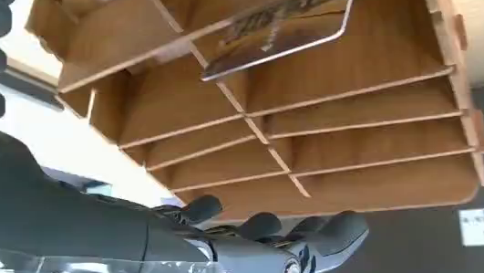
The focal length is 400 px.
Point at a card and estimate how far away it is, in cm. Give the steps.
Pixel: (283, 25)
Endpoints: (210, 58), (353, 1)
Span in pixels = √((353 - 210)² + (58 - 1)²) = 154 px
Actual span ≈ 5.6 cm
Distance = focal length · actual span / span in pixels = 400 · 5.6 / 154 = 14.5 cm
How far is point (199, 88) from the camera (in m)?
0.235
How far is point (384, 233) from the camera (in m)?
0.336
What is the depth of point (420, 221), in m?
0.325
